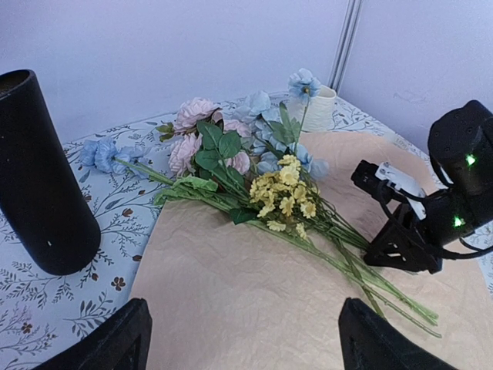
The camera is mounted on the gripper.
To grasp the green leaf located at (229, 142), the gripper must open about three centimetres.
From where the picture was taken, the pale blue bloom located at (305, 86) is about forty-three centimetres away.
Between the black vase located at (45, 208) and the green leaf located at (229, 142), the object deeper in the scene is the green leaf.
